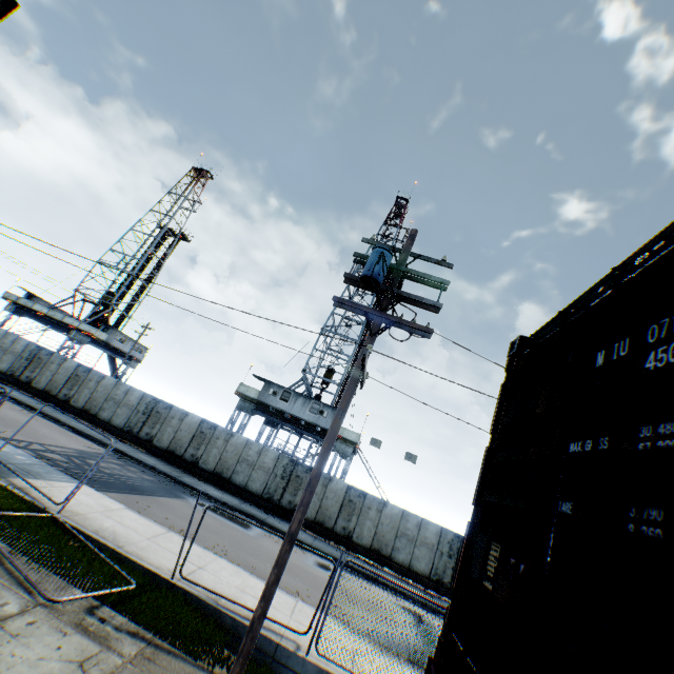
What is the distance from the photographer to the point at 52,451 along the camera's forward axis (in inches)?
592

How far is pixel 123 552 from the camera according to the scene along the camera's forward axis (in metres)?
8.80

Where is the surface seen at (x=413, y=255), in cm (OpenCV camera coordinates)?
(188, -201, 830)

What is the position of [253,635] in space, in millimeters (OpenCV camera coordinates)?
(-1361, 4852, 5477)

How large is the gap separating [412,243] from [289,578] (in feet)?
41.2

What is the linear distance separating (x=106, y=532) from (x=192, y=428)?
1438 cm

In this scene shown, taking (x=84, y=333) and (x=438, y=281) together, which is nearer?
(x=438, y=281)

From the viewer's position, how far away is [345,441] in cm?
2716

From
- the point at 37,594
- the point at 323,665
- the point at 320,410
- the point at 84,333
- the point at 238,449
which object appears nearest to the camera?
the point at 37,594

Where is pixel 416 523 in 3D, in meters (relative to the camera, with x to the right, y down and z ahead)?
(4.83, 11.36, 20.48)

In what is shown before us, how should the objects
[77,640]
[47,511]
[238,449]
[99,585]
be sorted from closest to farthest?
1. [77,640]
2. [99,585]
3. [47,511]
4. [238,449]

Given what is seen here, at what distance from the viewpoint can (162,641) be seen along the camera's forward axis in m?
6.29

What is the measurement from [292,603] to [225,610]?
268 cm

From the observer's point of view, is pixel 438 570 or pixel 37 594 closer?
pixel 37 594

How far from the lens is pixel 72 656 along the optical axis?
16.9ft

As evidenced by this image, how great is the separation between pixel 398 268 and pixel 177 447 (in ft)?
70.4

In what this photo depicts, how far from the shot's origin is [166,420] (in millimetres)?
23656

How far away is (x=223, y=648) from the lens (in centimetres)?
704

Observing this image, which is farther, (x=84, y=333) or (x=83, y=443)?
(x=84, y=333)

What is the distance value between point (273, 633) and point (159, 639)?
2.97 m

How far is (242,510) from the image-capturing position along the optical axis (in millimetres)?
18656

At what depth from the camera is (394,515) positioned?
68.0ft

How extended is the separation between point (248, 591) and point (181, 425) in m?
16.1
